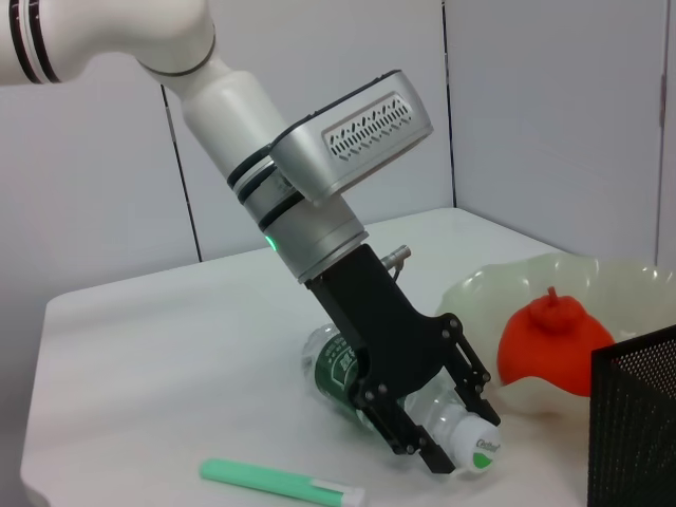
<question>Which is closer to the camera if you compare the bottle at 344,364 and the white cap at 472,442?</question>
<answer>white cap</answer>
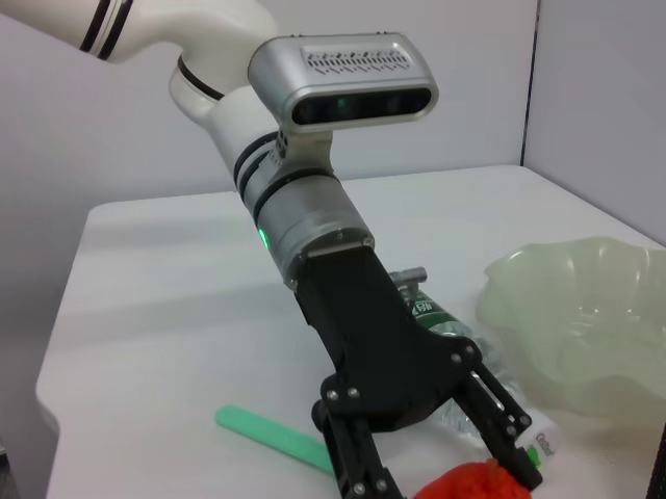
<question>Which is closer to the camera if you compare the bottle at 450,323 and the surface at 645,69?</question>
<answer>bottle at 450,323</answer>
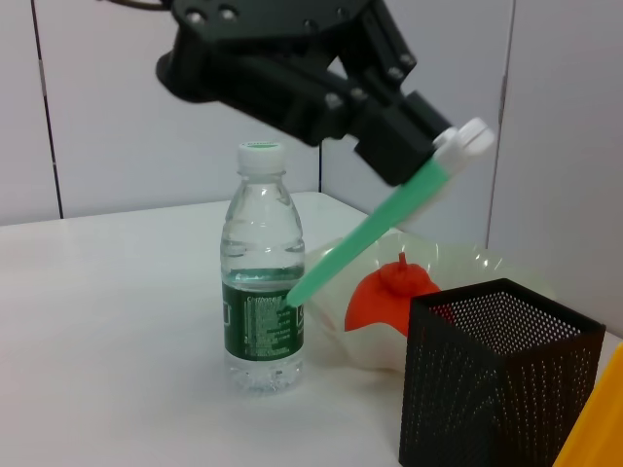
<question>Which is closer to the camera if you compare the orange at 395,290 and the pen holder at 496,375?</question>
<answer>pen holder</answer>
